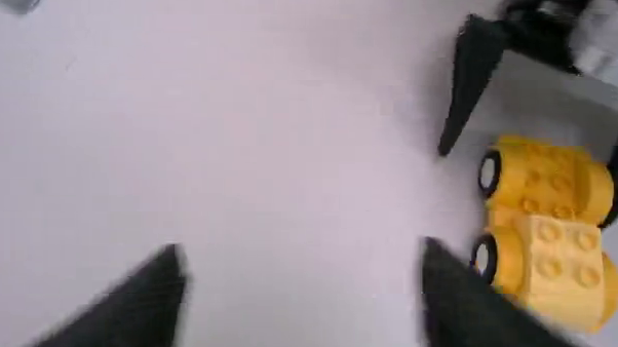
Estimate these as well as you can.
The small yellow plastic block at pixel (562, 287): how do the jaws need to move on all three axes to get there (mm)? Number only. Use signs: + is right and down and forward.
[+122, +79, +60]
